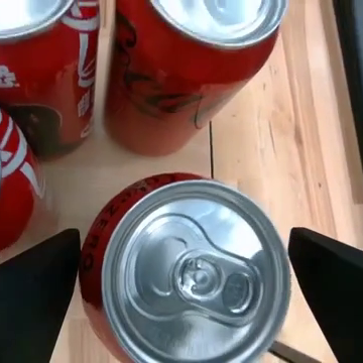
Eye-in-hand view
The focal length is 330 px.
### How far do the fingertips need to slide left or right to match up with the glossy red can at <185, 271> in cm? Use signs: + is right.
-0.3

